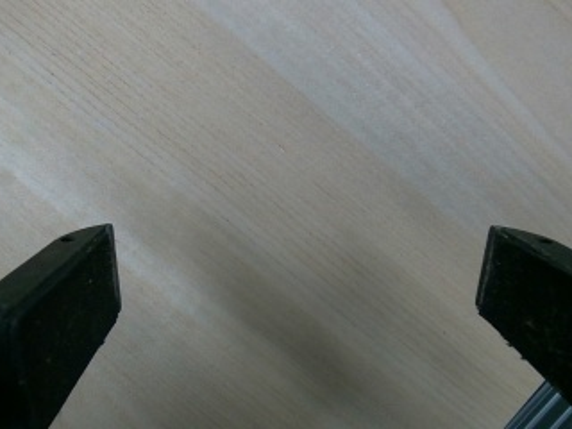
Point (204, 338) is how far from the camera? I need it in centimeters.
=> 13.1
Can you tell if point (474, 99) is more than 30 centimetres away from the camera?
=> no
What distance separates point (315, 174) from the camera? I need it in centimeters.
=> 13.1
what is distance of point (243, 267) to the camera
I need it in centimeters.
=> 13.1
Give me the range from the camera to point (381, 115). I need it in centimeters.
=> 13.1
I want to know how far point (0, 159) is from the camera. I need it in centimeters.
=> 12.3
